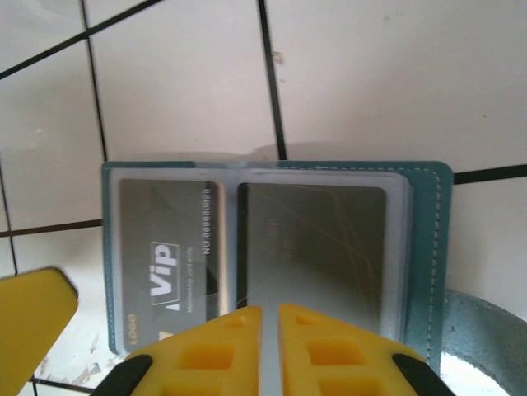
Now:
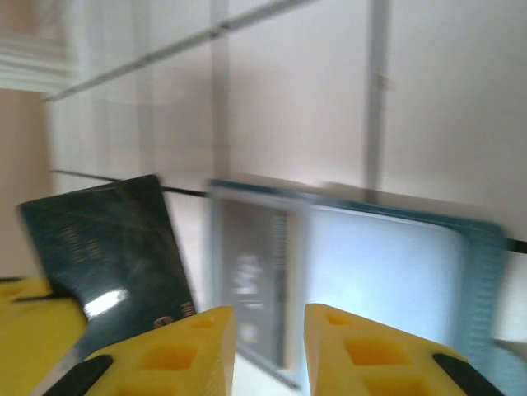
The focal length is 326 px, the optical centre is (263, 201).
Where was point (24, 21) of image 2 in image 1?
out of view
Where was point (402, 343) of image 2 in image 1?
on the gripper
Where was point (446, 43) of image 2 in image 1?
[326, 12]
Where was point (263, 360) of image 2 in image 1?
hidden
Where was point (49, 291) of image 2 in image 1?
moved
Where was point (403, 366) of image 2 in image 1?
on the gripper
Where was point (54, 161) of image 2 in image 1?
out of view
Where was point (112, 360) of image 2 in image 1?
on the gripper
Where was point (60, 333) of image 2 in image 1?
out of view
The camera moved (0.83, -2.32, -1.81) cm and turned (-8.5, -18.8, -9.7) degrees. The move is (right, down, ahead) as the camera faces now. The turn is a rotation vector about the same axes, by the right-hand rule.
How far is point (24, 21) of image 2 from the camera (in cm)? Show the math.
Match in image 1: out of view, so can't triangulate
Depth by eye ≈ 46.7 cm
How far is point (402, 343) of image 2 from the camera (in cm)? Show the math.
Match in image 1: it moves with the camera, so can't triangulate
Depth by eye ≈ 6.7 cm
